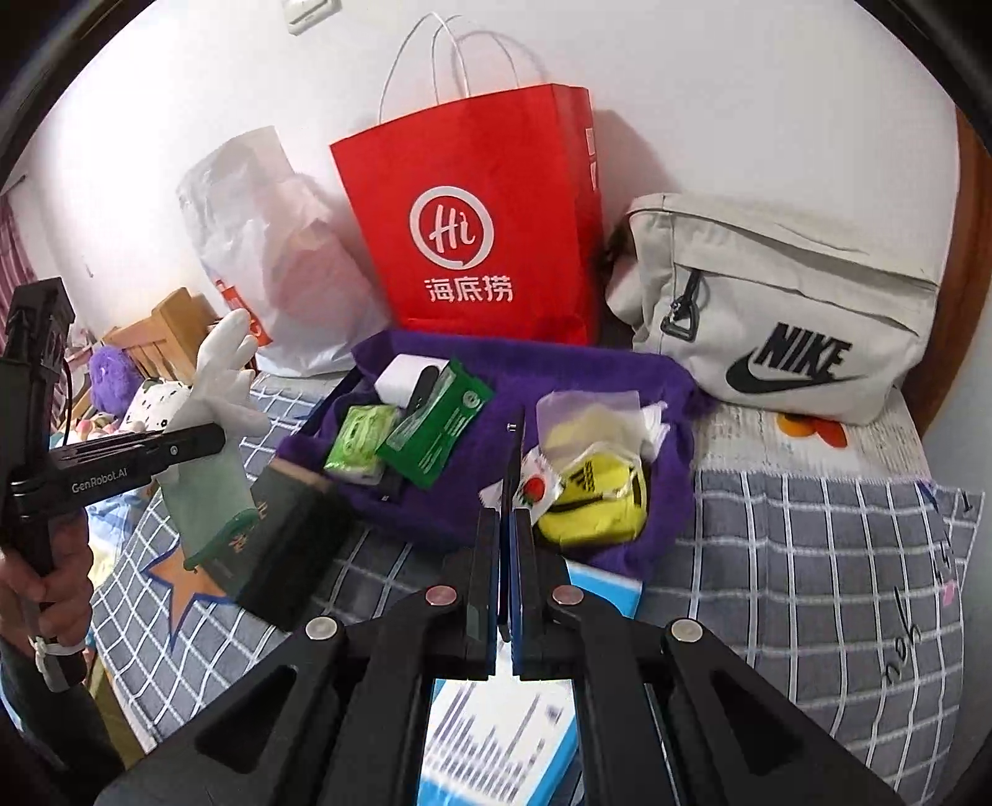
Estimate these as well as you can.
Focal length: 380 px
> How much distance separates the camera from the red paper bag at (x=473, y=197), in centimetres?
28.2 cm.
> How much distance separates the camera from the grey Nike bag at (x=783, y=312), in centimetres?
23.6 cm.
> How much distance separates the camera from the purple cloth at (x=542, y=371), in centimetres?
36.9 cm.
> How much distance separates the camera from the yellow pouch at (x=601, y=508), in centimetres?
23.1 cm.
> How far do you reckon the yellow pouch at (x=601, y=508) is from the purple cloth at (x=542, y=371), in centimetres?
17.4 cm.
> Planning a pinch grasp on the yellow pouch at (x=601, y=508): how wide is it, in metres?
0.063 m.
